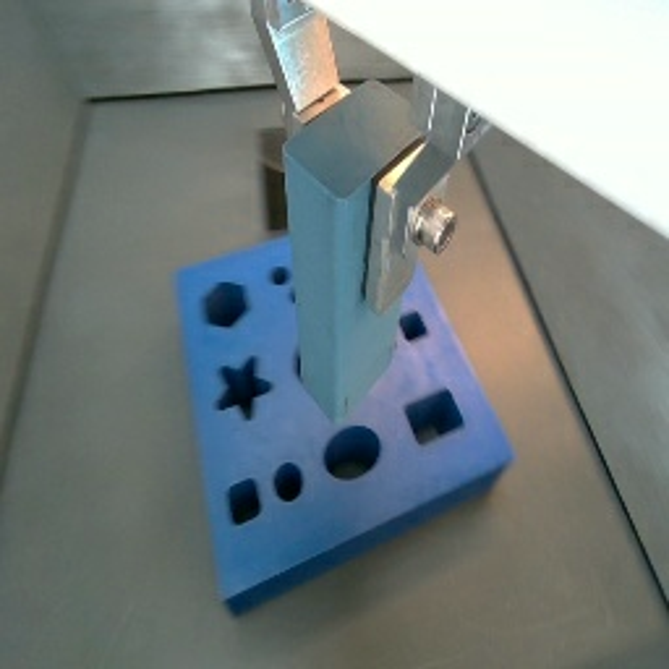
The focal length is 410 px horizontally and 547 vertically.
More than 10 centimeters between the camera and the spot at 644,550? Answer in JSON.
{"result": true}
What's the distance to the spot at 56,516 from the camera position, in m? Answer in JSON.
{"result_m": 0.327}
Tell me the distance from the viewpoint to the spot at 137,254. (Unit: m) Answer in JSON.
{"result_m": 0.459}
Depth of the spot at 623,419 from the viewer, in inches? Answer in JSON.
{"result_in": 14.1}
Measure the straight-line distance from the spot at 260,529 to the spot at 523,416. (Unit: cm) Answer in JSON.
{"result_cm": 25.6}
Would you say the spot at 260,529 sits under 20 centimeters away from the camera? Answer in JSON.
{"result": false}
